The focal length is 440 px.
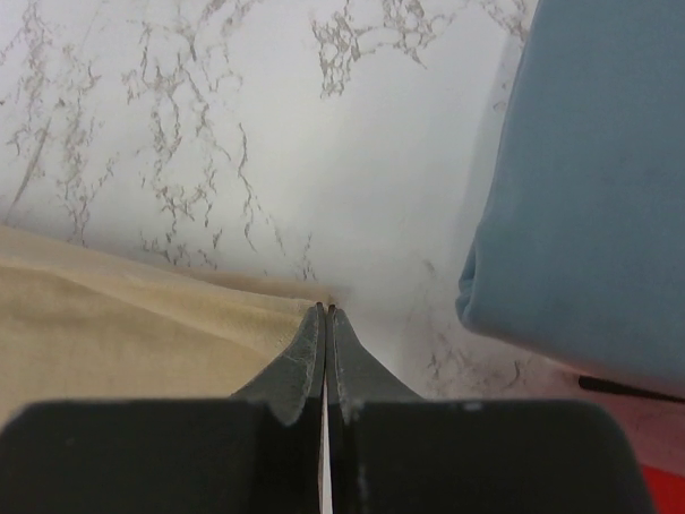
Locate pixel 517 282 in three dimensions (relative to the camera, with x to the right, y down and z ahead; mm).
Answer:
(58, 8, 147)

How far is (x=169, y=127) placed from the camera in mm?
237

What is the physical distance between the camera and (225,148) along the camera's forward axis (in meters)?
0.231

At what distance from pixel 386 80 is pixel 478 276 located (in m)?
0.130

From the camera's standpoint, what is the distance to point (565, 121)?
160 millimetres

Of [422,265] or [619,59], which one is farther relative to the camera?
[422,265]

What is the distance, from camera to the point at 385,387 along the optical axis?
0.277 feet

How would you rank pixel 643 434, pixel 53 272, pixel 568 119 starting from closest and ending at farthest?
pixel 568 119 < pixel 643 434 < pixel 53 272

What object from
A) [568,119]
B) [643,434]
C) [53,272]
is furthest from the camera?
[53,272]

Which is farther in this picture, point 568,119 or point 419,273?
point 419,273

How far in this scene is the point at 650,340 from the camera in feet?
0.455

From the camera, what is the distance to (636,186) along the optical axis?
0.151 m

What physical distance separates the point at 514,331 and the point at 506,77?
0.144 meters

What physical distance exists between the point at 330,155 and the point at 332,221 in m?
0.035

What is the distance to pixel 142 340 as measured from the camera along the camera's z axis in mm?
201

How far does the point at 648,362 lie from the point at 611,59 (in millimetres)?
110

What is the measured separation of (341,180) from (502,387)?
0.122m

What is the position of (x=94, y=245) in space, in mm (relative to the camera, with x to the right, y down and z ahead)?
(-128, -6, 225)

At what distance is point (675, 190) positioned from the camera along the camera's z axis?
0.149 m

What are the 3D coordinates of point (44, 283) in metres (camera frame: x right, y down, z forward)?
(-0.143, 0.013, 0.208)

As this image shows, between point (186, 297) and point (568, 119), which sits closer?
point (568, 119)

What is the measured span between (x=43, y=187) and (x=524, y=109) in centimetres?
24.1

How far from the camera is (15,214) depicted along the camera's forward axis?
0.232 metres
